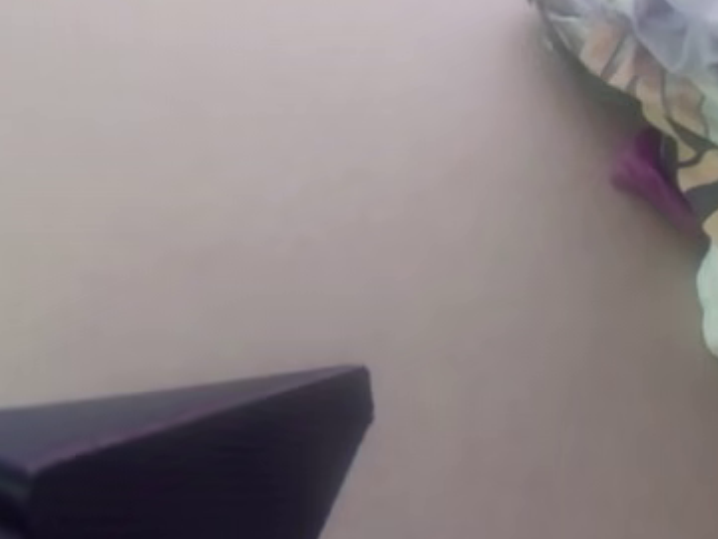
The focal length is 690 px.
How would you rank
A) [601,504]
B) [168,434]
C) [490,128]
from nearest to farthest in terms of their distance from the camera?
[168,434], [601,504], [490,128]

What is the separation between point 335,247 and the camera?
12.38 inches

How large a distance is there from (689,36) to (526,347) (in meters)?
0.158

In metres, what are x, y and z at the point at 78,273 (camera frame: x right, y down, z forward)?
(-0.134, 0.004, 0.303)

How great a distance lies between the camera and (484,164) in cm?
33.7

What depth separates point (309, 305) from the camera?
30.2 cm

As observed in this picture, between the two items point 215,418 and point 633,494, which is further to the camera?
point 633,494

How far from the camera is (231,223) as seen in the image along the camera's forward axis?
317 millimetres

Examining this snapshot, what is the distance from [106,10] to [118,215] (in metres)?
0.138

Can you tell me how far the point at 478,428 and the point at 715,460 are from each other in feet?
0.366

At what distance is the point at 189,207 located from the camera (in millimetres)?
319

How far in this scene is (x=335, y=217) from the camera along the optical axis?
32.0cm

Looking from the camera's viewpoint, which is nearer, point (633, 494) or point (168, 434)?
point (168, 434)

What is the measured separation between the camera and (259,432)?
0.083 metres

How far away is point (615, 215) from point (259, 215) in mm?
176

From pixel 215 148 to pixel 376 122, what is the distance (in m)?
0.083

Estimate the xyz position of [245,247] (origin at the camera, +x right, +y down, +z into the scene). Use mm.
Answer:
(-53, -9, 312)

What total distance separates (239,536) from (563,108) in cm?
32.7

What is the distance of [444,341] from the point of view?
29.7 cm

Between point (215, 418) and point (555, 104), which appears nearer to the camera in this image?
point (215, 418)

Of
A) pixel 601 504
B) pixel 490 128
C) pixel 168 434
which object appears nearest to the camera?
pixel 168 434

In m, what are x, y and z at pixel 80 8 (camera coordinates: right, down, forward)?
(-0.178, -0.145, 0.369)

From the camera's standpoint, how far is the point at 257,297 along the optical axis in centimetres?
30.2
